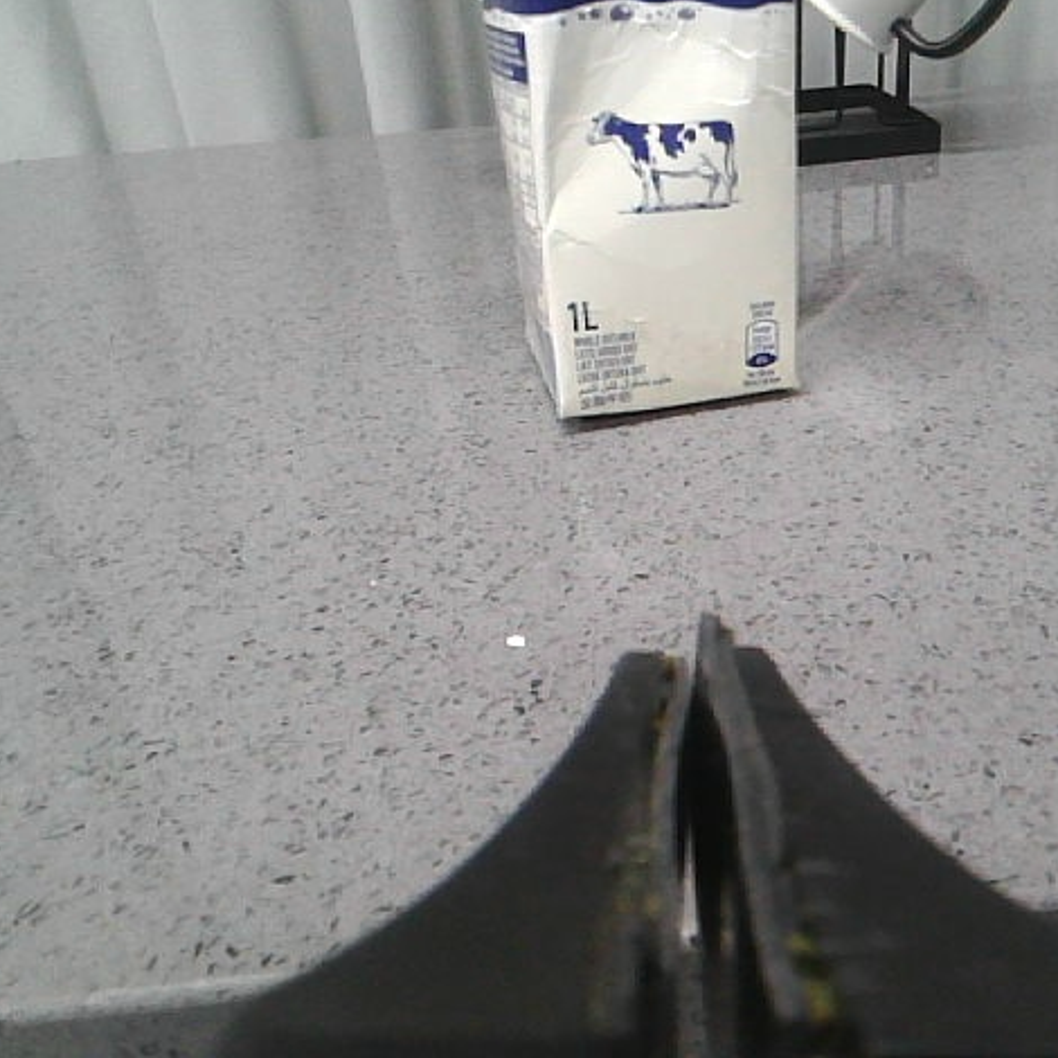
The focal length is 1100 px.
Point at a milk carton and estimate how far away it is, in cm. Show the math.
Position in the image: (642, 88)
Opposite edges: (511, 197), (793, 194)
Span in pixels = √((793 - 511)² + (197 - 194)²) = 282 px
Physical span ≈ 7.8 cm
Depth = focal length × physical span / span in pixels = 1100 × 7.8 / 282 = 30.4 cm
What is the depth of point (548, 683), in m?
0.223
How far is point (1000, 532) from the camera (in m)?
0.261
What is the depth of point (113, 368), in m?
0.390
